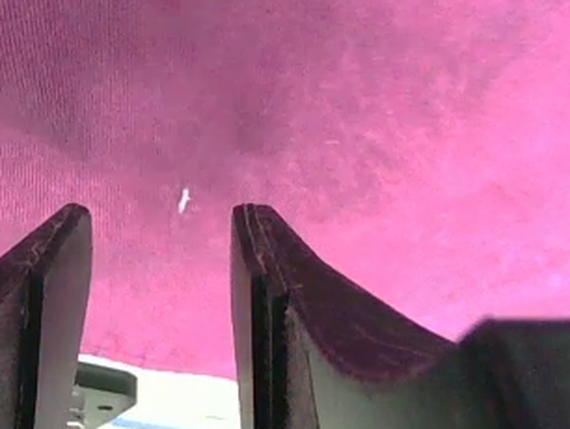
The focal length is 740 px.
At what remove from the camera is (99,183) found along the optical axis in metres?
0.164

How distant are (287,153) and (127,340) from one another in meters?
0.112

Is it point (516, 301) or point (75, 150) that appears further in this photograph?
point (516, 301)

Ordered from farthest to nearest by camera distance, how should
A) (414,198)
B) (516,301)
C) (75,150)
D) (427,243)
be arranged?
(516,301) → (427,243) → (414,198) → (75,150)

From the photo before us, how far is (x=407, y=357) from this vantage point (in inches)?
2.96

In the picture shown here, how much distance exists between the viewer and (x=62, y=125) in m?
0.145

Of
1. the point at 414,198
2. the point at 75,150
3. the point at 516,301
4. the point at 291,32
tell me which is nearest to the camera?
the point at 291,32

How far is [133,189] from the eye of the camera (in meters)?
0.167

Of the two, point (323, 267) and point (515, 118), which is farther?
point (515, 118)

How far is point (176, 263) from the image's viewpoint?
200 mm

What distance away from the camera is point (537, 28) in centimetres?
13.5

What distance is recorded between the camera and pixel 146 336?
24.1cm

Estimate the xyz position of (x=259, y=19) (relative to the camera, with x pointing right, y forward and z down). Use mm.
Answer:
(-4, 126, -34)

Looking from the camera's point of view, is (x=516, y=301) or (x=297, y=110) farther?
(x=516, y=301)

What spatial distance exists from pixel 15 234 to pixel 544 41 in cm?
12.8

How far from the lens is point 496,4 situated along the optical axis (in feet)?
0.421

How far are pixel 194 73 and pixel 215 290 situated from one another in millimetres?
93

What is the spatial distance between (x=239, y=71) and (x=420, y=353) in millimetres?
75

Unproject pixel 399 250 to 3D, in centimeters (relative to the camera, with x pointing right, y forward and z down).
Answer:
(3.0, 20.4, 0.9)

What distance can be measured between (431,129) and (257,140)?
0.120 ft

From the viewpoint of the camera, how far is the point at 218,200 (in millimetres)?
174

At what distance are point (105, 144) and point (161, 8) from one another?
0.132ft

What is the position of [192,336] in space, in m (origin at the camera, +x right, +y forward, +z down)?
(-0.031, 0.244, 0.039)
